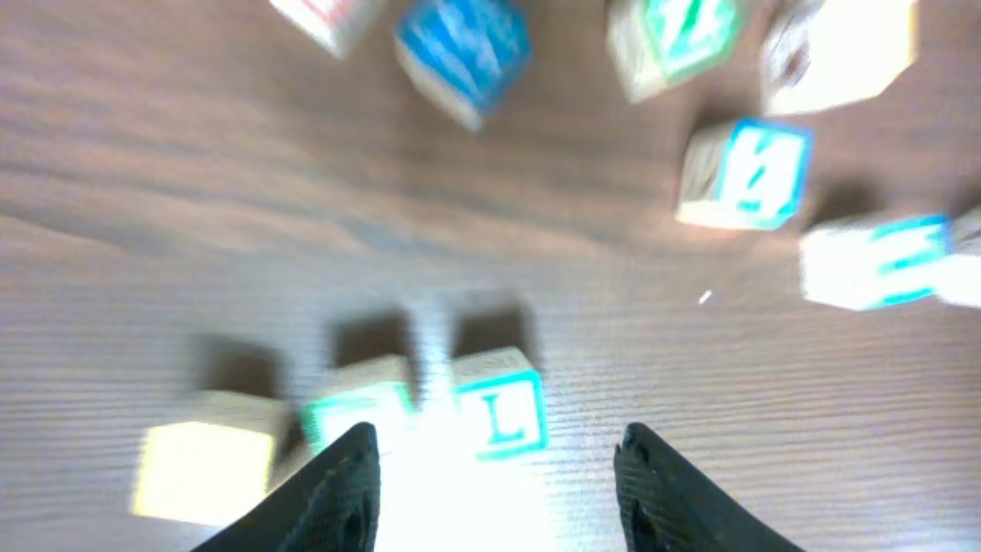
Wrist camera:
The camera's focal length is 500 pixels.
How much farther forward along the gripper's axis is the wooden block @ (839, 46) than the fingertips? Give it in meters. Reply in plain English.
To be level with the wooden block @ (839, 46), the gripper must still advance 0.106 m.
Does reaching the wooden block @ (839, 46) mean moving the hand left or right? Reply in plain English.
The wooden block @ (839, 46) lies to the gripper's right.
Project the fingertip-to-blue-lettered cube @ (498, 393) vector onto the approach axis: how long is it? Give it in meters. Reply in plain English.
Projected onto the approach axis, the distance from the fingertips to the blue-lettered cube @ (498, 393) comes to 0.049 m.
Can you confirm the jaws are lined up with the blue-lettered cube @ (498, 393) to within 0.04 m?
yes
How far should the fingers shift up or down, in the wrist frame, to be in line with the wooden block @ (839, 46)? Give it in meters. Reply in plain English.
The up/down offset of the wooden block @ (839, 46) from the tool axis, in the end effector's frame, is 0.069 m up.
